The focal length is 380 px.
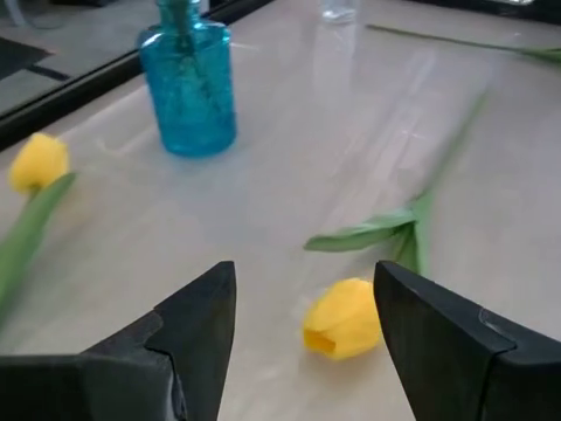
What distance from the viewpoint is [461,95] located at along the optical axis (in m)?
0.366

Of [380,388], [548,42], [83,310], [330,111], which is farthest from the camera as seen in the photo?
[548,42]

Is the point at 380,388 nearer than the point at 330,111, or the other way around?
the point at 380,388

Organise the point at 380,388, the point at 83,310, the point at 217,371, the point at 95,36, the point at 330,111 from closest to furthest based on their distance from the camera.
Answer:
the point at 217,371 → the point at 380,388 → the point at 83,310 → the point at 330,111 → the point at 95,36

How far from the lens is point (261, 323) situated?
7.86 inches

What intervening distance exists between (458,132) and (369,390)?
23.6cm

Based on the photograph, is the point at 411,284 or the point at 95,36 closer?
the point at 411,284

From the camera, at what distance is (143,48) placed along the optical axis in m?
0.252

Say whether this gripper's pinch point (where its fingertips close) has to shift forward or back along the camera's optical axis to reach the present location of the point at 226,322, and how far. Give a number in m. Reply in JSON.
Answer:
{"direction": "back", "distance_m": 0.019}

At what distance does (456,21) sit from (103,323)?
53.1cm

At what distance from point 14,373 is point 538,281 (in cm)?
25.5

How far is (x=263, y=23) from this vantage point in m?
0.490

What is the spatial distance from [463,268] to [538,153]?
0.146 meters

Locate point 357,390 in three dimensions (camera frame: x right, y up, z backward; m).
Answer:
(0.036, -0.084, -0.177)

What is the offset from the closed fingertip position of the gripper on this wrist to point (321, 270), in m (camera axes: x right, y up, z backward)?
(0.017, -0.015, -0.114)

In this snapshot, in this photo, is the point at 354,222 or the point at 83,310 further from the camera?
the point at 354,222

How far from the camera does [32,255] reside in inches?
8.42

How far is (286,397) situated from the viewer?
17.4 cm

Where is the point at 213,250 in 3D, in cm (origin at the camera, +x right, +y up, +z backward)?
(-4.2, -2.5, -23.3)

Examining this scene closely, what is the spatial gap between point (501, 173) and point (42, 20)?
316.6 centimetres

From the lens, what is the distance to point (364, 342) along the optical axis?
16.5 centimetres

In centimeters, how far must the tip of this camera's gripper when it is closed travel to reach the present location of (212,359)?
3.9

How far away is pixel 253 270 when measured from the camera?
22.3 cm

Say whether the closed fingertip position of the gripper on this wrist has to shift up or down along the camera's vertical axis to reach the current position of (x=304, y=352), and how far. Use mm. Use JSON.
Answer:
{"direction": "down", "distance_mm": 51}

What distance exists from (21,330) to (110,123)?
0.644ft

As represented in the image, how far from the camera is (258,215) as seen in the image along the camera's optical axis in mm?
254

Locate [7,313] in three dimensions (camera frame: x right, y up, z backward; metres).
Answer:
(-0.150, -0.057, -0.201)
